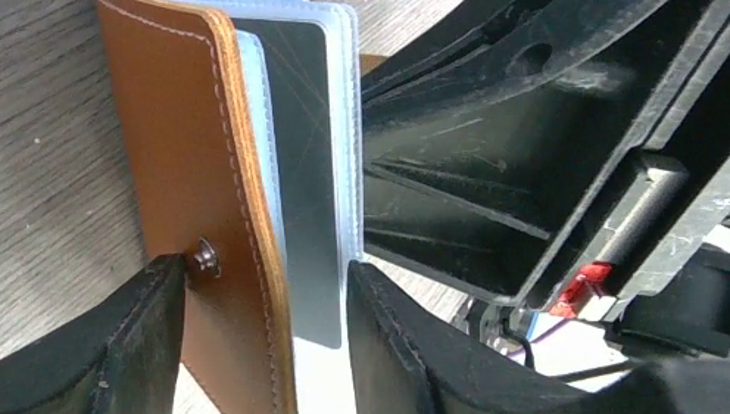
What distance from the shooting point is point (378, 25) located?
261 millimetres

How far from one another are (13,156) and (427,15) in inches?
8.07

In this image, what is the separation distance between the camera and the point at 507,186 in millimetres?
164

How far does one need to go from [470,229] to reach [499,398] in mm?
104

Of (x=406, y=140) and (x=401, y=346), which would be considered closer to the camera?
(x=401, y=346)

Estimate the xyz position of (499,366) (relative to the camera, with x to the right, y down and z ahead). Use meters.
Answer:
(0.017, 0.020, 0.084)

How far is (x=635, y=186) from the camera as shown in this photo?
145 millimetres

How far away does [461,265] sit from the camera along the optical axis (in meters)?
0.171

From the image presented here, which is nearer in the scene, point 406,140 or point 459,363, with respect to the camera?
point 459,363

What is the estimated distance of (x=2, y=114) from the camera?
0.438ft

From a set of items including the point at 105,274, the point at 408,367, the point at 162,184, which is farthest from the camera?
the point at 105,274

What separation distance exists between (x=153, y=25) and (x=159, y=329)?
6.0 cm

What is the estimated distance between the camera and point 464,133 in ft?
0.507

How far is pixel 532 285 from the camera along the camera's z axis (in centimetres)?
16.9

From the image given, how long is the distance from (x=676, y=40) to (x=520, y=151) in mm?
42

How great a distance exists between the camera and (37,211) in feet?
0.484

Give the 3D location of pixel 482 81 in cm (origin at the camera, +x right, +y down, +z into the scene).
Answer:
(2.5, -2.7, 14.1)

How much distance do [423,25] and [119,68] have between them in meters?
0.177

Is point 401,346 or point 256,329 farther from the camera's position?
point 256,329

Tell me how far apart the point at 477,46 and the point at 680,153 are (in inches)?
1.96

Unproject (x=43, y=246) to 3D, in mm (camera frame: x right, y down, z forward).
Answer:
(-81, 10, 152)

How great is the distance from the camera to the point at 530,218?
0.522ft

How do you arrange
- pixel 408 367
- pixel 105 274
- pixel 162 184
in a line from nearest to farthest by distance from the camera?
1. pixel 408 367
2. pixel 162 184
3. pixel 105 274
